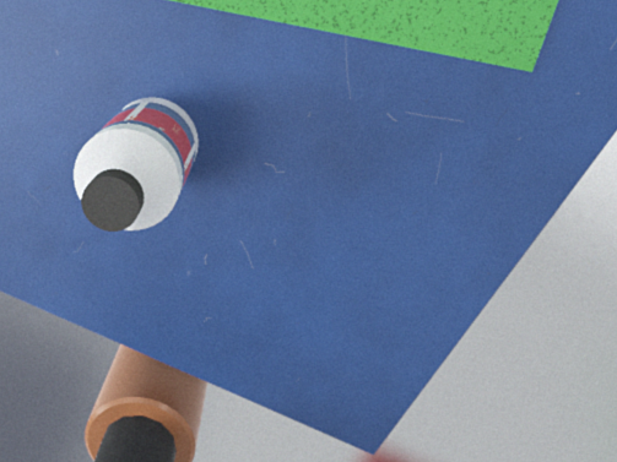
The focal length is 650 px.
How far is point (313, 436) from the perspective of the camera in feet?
4.79

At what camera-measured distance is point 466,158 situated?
0.44 m

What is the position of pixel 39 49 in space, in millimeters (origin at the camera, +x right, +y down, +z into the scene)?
(-174, -118, 402)

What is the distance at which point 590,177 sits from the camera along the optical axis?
124.1 centimetres

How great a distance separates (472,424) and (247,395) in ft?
3.49

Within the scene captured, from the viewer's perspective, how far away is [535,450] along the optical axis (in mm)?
1486

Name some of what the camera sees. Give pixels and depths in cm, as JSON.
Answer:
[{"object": "bottle", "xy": [136, 166], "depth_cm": 33.0}]

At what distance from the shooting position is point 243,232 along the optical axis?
45.7 cm

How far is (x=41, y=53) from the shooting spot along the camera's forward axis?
0.40 meters

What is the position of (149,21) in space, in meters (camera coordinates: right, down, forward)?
(-0.101, -0.133, 0.398)

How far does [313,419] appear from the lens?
0.52 meters

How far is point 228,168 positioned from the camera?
17.25 inches
